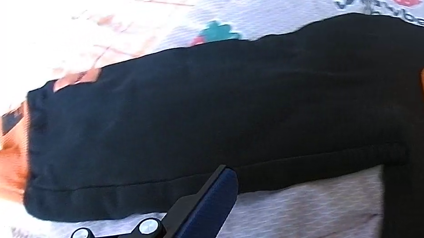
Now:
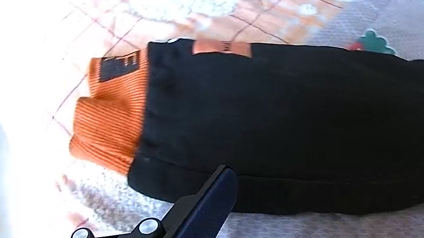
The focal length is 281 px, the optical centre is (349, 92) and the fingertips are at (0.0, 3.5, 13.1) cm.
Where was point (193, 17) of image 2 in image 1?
[64, 57]
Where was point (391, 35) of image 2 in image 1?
[240, 18]
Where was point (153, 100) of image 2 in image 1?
[32, 139]
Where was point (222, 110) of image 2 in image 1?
[71, 135]
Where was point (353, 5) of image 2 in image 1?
out of view
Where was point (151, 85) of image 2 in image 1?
[31, 127]
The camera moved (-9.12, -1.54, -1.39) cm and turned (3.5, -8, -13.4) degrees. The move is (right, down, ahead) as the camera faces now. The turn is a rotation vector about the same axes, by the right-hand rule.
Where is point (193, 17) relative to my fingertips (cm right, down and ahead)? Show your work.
Match in image 1: (64, 57)
Lens distortion: too large to triangulate
Depth by eye ≈ 20.2 cm
Right of the camera ≈ -13.0 cm
Down from the camera ≈ -6.3 cm
Offset = (right, down, depth) - fingertips = (-13.0, -6.3, 20.2) - (0.0, 3.5, 13.1) = (-13.0, -9.8, 7.1) cm
Would closing now pinch that exact spot? no
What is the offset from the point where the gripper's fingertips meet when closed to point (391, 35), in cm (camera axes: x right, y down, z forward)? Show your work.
Match in image 1: (240, 18)
Lens distortion: too large to triangulate
Depth by eye ≈ 26.8 cm
Right of the camera ≈ 4.2 cm
Down from the camera ≈ -5.6 cm
Offset = (right, down, depth) - fingertips = (4.2, -5.6, 26.8) - (0.0, 3.5, 13.1) = (4.2, -9.1, 13.7) cm
Would closing now pinch that exact spot? no
